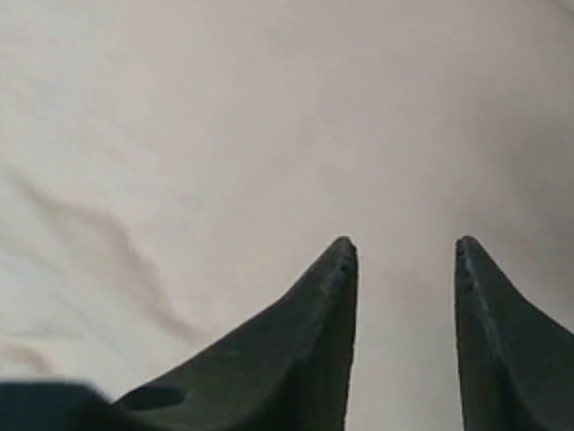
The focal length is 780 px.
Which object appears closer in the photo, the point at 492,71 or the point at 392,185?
the point at 492,71

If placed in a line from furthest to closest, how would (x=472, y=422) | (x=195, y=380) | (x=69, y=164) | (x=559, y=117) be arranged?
(x=69, y=164), (x=559, y=117), (x=472, y=422), (x=195, y=380)

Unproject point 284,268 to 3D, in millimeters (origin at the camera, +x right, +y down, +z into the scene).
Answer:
(0, 16, 242)

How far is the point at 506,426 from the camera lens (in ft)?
0.238

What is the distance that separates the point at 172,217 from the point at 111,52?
62 mm

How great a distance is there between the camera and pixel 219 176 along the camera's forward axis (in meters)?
0.253

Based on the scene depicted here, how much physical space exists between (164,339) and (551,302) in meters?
0.142

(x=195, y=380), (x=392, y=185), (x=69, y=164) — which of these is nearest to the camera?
(x=195, y=380)

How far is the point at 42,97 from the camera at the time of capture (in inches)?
11.89

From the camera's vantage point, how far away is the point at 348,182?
22.2cm

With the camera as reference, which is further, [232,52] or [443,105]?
[232,52]

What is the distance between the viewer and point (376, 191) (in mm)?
217

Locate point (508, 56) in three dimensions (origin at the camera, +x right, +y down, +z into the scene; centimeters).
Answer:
(5.6, -4.0, 18.7)

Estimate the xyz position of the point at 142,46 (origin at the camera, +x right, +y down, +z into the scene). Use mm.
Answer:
(-47, -57, 265)

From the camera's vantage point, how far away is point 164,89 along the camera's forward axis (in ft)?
0.861

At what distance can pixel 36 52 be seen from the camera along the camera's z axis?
0.301 metres

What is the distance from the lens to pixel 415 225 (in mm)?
211

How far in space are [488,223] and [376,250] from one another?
0.036 meters

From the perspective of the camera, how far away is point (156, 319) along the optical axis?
28.1 centimetres

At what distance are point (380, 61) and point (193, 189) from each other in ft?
0.269

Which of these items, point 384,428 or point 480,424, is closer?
point 480,424

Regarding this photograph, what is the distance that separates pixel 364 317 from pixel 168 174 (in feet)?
0.281
